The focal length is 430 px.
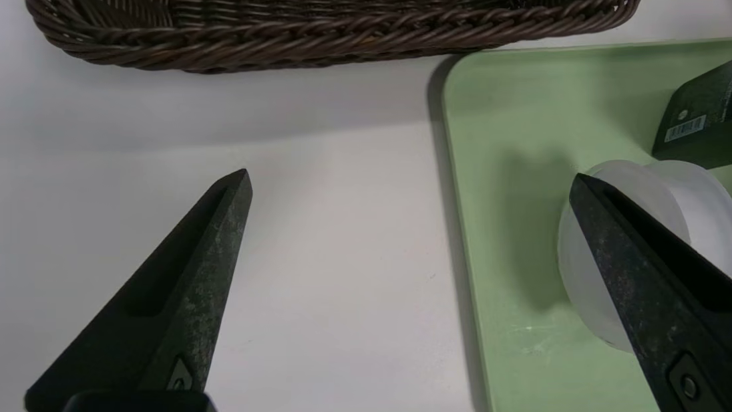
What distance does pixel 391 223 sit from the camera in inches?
11.28

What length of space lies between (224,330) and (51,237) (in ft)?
0.389

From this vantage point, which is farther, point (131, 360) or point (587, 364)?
point (587, 364)

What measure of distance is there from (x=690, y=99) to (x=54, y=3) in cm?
37.7

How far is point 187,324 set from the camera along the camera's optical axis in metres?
0.080

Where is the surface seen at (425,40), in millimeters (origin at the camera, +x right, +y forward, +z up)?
(29, 202, 79)

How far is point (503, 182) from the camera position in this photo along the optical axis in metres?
0.297

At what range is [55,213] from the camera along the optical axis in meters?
0.266

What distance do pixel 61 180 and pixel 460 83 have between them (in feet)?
0.878

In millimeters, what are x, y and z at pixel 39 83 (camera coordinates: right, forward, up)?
(-208, 276, 78)

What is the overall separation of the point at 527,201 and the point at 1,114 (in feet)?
1.134

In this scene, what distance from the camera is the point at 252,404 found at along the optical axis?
0.859 ft

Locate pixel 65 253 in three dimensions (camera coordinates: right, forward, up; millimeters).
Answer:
(-182, 263, -28)

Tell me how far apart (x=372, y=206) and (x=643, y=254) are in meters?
0.205

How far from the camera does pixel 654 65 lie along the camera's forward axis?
1.061 ft

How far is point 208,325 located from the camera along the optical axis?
0.092 metres

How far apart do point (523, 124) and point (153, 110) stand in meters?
0.253

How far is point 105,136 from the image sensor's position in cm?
27.6

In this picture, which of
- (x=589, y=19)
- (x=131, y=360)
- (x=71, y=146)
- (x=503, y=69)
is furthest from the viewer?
(x=503, y=69)

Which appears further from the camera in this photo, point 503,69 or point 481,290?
point 503,69

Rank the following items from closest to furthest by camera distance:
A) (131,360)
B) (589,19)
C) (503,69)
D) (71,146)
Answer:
(131,360) → (589,19) → (71,146) → (503,69)

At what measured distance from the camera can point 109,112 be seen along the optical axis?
0.912 ft

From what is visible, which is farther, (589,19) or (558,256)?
(558,256)
